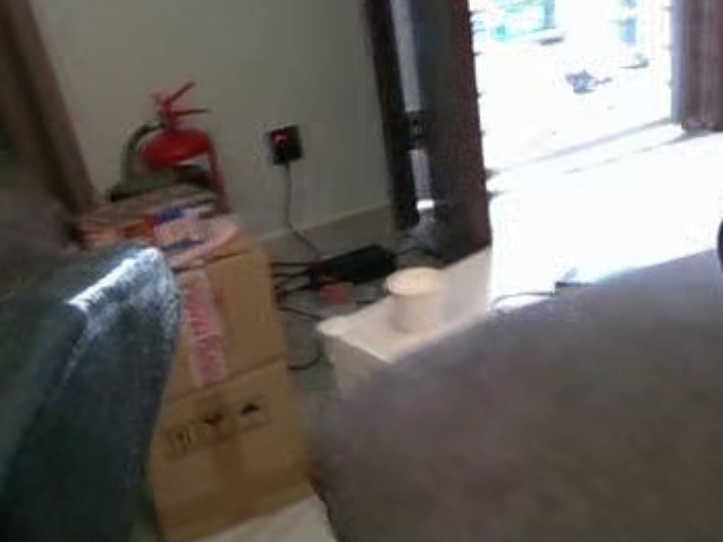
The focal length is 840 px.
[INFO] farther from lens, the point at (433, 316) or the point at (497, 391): The point at (433, 316).
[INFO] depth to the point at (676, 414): 45.5 centimetres.
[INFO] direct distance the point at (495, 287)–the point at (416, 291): 12.7 centimetres.
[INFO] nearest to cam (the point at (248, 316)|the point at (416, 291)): The point at (416, 291).
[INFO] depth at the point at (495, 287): 104.6 centimetres.
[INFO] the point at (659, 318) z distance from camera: 51.4 centimetres.
